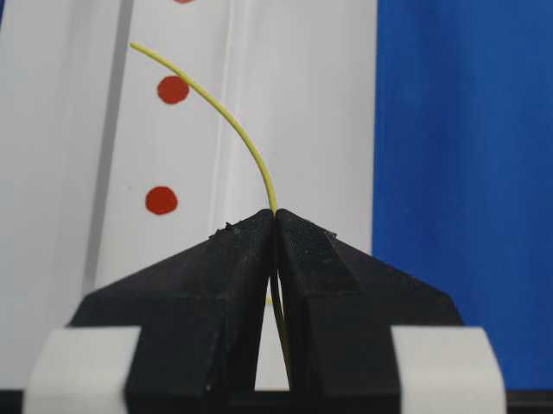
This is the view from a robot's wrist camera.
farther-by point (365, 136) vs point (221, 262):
0.21 metres.
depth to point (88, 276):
0.29 metres.
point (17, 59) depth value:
0.31 metres.
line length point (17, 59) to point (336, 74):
0.18 metres.
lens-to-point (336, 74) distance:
0.31 metres.
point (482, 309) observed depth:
0.29 metres.
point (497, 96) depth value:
0.31 metres.
